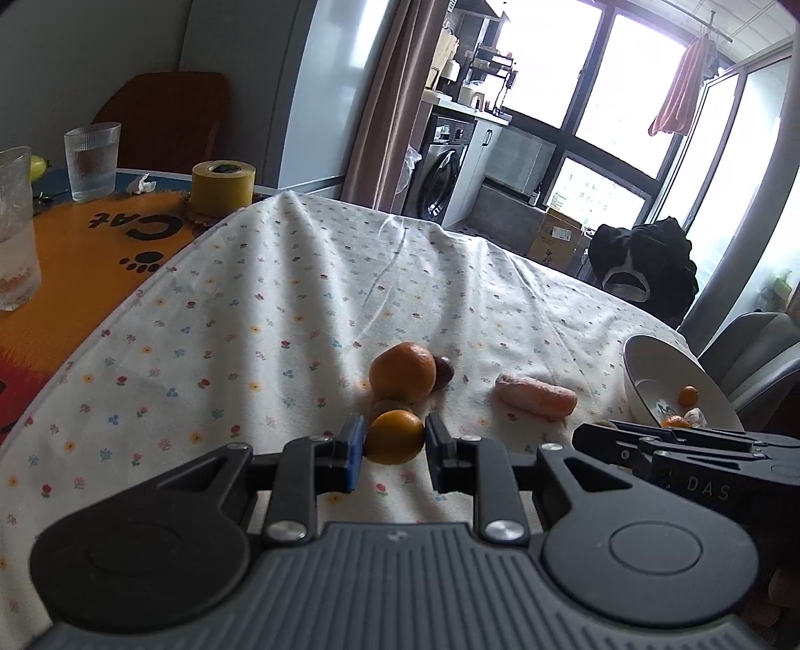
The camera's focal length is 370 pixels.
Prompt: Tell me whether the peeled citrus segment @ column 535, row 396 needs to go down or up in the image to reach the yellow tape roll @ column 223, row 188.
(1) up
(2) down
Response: 1

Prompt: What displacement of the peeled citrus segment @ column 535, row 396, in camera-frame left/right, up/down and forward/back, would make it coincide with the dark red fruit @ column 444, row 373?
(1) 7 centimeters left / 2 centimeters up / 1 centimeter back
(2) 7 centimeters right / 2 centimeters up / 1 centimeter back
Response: 1

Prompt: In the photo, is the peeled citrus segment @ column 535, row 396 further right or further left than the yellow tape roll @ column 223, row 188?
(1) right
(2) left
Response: 1

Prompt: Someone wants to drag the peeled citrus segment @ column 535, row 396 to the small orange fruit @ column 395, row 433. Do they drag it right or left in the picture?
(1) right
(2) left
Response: 2

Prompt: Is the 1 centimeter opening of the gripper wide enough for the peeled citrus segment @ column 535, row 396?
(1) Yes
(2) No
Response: 2

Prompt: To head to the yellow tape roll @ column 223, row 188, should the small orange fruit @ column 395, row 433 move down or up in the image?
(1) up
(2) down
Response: 1

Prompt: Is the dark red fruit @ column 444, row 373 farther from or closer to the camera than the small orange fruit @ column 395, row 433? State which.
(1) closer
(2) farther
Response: 2

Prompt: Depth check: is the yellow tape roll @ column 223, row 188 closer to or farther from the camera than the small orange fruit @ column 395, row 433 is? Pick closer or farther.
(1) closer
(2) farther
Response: 2

